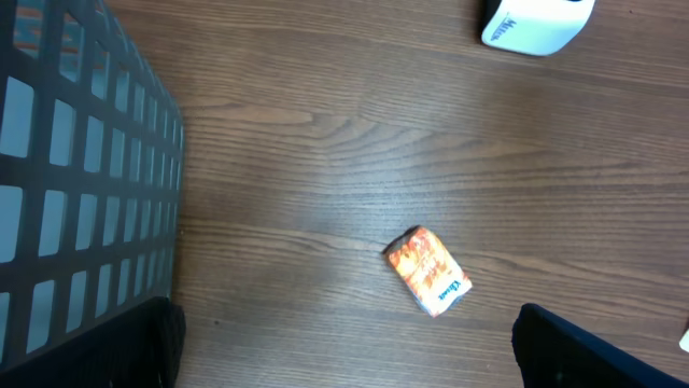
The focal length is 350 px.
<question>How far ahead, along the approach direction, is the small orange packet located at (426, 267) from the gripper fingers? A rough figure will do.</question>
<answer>20 centimeters.</answer>
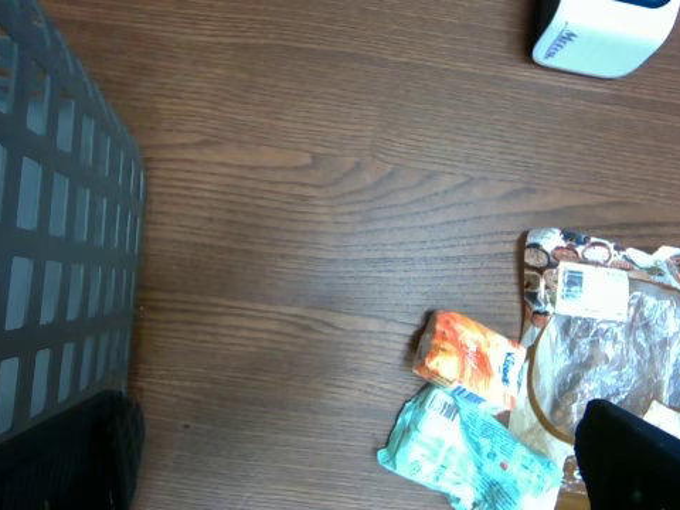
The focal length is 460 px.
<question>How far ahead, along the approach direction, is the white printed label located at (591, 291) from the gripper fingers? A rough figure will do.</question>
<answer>23 centimeters.</answer>
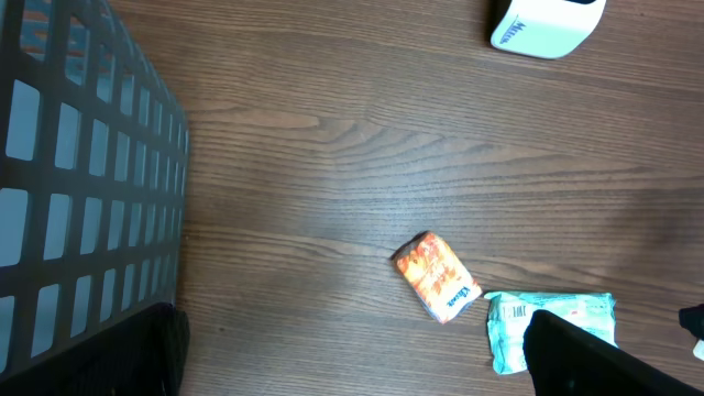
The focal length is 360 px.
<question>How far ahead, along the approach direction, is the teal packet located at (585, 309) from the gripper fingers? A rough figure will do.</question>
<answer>19 centimeters.</answer>
